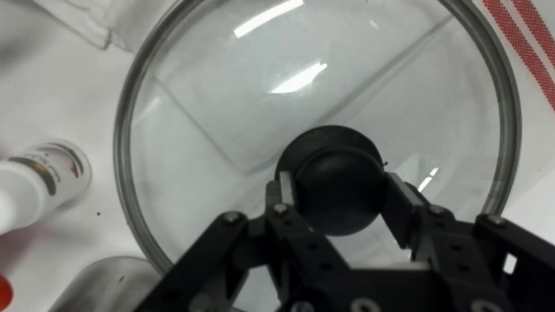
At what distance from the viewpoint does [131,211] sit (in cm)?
20.0

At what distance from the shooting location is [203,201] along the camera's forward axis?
238 millimetres

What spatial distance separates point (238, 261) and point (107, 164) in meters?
0.164

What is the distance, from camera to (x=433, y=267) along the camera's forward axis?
0.315 feet

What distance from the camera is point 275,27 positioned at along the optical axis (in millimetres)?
209

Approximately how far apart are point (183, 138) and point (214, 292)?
0.504 ft

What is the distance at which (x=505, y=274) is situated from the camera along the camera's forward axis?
0.404 ft

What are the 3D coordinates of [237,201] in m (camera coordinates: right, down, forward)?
(-0.031, 0.034, 0.240)

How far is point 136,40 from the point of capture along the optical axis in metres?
0.207

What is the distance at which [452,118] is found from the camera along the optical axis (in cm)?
23.2

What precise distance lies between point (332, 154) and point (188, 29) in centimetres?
12.9

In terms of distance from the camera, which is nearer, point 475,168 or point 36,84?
point 36,84

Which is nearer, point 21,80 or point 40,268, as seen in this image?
point 21,80

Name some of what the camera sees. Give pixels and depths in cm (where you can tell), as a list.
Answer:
- shiny metal cup (103, 285): 22.1 cm
- red-striped white cloth (526, 60): 22.5 cm
- small white bottle (38, 182): 17.8 cm
- metal-rimmed clear glass lid (268, 117)

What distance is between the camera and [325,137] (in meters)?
0.171

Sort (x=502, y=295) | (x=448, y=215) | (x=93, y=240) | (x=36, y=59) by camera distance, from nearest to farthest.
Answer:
1. (x=502, y=295)
2. (x=448, y=215)
3. (x=36, y=59)
4. (x=93, y=240)

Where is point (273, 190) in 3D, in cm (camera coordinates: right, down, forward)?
(-0.2, 1.6, 15.0)

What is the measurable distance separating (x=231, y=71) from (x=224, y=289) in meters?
0.154
